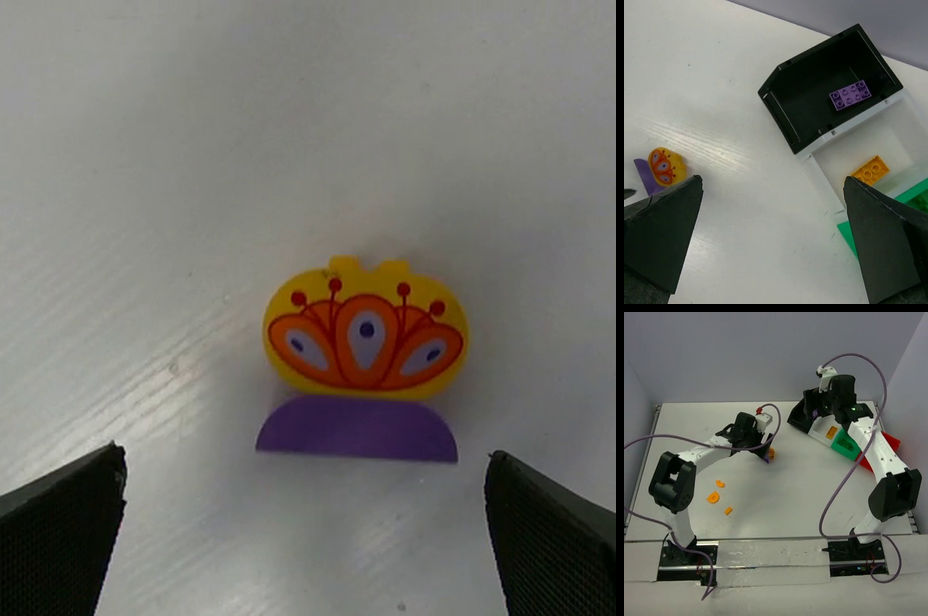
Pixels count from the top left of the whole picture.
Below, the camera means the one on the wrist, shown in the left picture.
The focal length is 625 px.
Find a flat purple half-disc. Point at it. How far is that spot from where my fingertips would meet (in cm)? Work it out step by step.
Where the fingertips would meet: at (303, 460), depth ≈ 14.9 cm
Flat purple half-disc: at (357, 430), depth ≈ 19.3 cm
Forward = object depth − fingertip depth = 19.3 − 14.9 = 4.4 cm
Right of the fingertips ≈ 1.5 cm
Down from the fingertips ≈ -0.4 cm
Straight-line distance = √(forward² + right² + down²) = √(4.4² + 1.5² + (-0.4)²) = 4.7 cm
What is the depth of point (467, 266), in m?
0.22
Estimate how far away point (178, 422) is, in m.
0.22
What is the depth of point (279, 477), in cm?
22.5
